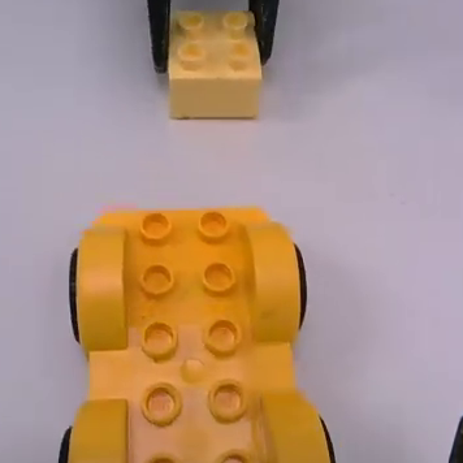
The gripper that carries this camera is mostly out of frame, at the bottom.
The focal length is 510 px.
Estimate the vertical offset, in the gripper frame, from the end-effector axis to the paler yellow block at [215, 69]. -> 6 cm up
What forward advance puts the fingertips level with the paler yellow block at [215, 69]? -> 12 cm
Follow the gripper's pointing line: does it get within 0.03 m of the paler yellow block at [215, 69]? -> No
